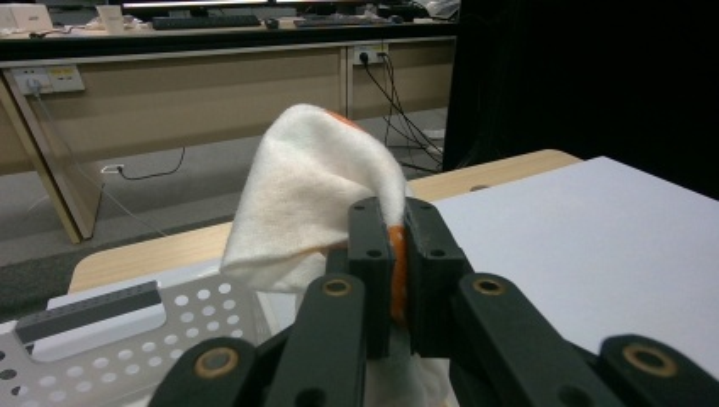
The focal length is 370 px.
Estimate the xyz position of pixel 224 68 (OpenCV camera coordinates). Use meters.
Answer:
(-0.553, -0.555, 1.504)

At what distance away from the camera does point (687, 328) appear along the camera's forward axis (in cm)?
33.3

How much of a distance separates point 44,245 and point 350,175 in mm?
1983

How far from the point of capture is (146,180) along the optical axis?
2.09 meters

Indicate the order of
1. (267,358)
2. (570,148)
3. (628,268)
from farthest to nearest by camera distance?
(570,148), (628,268), (267,358)

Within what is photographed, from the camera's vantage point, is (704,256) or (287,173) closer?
(287,173)

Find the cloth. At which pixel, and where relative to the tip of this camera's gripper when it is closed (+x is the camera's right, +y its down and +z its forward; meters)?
[311, 199], offset (-0.025, -0.009, 0.005)

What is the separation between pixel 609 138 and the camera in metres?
1.09

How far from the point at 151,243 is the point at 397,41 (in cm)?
150.7

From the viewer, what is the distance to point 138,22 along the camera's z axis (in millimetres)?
1637

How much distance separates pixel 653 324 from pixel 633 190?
298 millimetres

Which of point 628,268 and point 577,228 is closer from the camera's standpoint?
point 628,268

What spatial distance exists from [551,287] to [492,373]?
1.206 feet

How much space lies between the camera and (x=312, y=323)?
62mm

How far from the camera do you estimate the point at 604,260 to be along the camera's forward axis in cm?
41.5

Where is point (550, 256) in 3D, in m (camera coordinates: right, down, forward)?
(0.217, 0.060, 0.417)

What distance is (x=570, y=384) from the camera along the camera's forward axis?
49 millimetres

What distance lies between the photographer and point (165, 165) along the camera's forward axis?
7.398 feet
